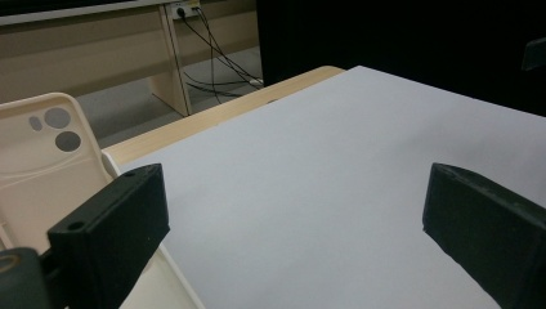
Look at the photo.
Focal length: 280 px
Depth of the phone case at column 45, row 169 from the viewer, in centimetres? 22.6 cm
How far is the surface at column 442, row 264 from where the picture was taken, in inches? 10.3 in
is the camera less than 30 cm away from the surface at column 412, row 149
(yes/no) no
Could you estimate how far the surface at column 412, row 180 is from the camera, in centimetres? 36.0 cm
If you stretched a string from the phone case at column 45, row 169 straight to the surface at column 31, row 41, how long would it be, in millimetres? 1334 mm
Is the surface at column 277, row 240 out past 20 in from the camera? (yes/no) no
